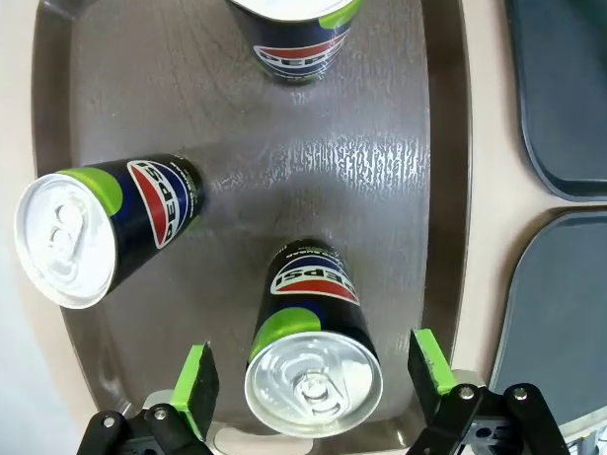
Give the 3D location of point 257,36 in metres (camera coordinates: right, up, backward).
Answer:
(-0.017, 0.069, -0.116)

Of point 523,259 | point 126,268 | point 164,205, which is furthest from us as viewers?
point 523,259

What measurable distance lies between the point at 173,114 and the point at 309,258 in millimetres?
125

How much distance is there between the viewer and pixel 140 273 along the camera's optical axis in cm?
23.7

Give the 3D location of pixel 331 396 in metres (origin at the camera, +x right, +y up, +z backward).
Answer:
(0.010, -0.060, -0.118)

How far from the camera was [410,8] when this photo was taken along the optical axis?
19.4 cm

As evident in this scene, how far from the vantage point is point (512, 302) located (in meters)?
0.24

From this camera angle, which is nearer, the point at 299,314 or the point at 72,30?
the point at 299,314

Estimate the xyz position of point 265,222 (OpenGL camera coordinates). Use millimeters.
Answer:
(-25, 3, -227)

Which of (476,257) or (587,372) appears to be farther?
(587,372)

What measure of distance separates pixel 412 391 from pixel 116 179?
0.848ft

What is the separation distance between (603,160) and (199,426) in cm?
32.4

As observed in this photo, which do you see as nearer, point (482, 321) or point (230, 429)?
point (482, 321)

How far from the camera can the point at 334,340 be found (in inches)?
4.48

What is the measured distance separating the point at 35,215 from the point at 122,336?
0.571 ft

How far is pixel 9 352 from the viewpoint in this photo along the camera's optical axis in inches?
10.64

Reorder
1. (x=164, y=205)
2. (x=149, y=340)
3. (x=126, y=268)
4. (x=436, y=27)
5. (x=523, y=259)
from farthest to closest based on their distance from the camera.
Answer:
(x=149, y=340) > (x=523, y=259) > (x=436, y=27) > (x=164, y=205) > (x=126, y=268)

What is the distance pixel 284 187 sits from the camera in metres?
0.22

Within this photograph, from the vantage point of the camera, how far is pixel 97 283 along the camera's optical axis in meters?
0.11

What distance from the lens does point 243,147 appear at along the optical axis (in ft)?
0.71

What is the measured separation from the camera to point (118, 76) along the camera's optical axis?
0.670ft

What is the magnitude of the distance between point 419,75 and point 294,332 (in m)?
0.18

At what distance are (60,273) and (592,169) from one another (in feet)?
1.13
